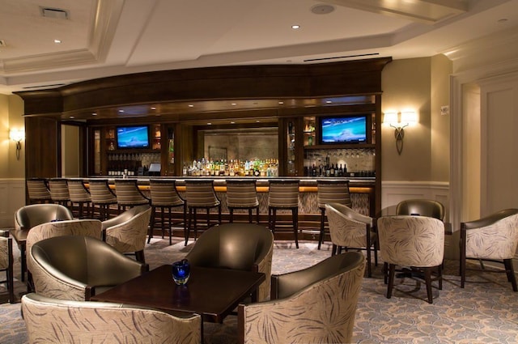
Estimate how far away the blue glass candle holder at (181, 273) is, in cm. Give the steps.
Edges: (182, 259), (182, 285)
Physical size ~ 15.8 cm
Size in pixels = 285 - 259 = 26 px
Focal length ~ 410 px
Depth = focal length * physical size / size in pixels = 410 * 15.8 / 26 = 249.2 cm
